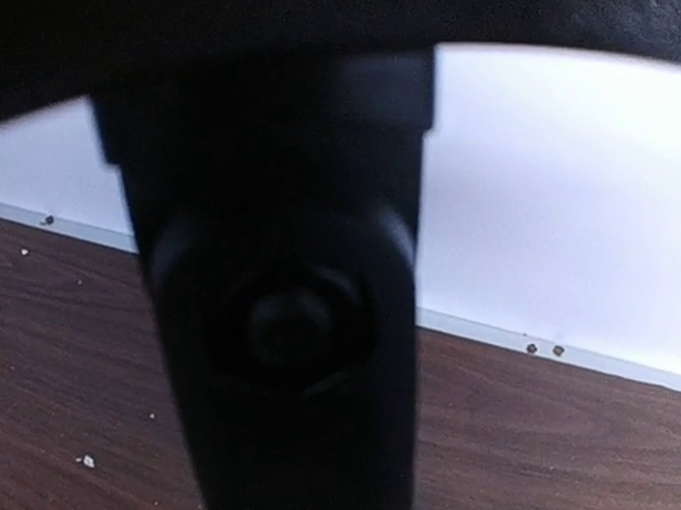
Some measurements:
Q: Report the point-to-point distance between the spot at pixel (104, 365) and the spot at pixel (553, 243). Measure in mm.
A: I get 317mm.
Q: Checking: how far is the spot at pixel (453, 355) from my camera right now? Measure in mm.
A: 349mm from the camera.
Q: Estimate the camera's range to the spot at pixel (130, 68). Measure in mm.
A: Close to 36mm.
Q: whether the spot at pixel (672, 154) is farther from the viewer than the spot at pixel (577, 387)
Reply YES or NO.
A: NO
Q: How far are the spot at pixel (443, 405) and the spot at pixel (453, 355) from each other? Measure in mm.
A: Looks like 46mm.
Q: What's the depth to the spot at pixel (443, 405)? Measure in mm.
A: 314mm, roughly.
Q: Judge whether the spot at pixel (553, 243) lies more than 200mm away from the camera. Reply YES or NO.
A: YES
